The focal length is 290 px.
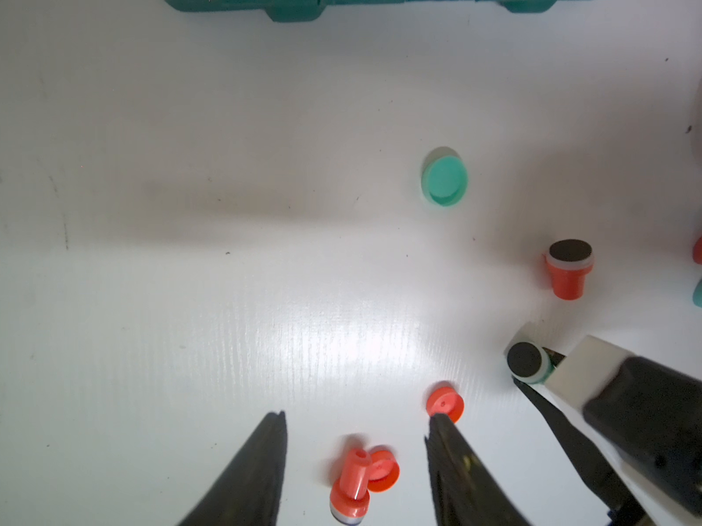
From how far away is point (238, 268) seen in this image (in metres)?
0.159

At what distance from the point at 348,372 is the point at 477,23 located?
0.669 ft

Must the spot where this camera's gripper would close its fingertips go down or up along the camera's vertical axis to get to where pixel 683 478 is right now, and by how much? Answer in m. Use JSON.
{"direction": "down", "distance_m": 0.017}

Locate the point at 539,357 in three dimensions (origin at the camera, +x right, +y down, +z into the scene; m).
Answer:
(0.132, 0.062, 0.203)

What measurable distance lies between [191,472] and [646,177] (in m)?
0.361

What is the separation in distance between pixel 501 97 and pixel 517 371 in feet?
0.561

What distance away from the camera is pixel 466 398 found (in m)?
0.217

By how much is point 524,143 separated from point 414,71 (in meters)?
0.083

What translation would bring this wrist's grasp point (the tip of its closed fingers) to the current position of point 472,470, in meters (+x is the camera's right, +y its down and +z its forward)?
(0.026, -0.004, -0.027)

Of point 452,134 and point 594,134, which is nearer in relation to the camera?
point 452,134

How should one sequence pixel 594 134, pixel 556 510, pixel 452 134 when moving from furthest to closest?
pixel 556 510
pixel 594 134
pixel 452 134

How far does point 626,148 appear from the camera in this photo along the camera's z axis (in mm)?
199

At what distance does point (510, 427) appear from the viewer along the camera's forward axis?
0.235 m

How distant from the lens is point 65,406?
155 millimetres

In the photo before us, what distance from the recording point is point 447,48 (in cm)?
15.8

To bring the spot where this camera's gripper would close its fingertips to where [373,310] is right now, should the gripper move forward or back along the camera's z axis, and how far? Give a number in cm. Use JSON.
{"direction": "forward", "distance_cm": 8.8}

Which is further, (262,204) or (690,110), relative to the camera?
(690,110)

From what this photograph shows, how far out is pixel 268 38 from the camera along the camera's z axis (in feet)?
0.455

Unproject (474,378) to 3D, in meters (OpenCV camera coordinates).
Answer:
(0.092, 0.080, 0.214)

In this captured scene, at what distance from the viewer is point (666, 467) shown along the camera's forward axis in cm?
9.7

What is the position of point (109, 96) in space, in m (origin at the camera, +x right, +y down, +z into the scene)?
(-0.106, -0.068, 0.131)

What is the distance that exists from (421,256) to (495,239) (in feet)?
0.174

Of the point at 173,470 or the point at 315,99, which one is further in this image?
the point at 173,470

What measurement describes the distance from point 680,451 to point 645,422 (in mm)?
11

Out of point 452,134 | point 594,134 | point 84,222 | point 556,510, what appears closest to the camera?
point 84,222

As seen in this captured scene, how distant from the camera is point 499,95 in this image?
170 mm

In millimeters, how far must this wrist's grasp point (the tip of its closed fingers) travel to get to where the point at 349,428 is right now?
117
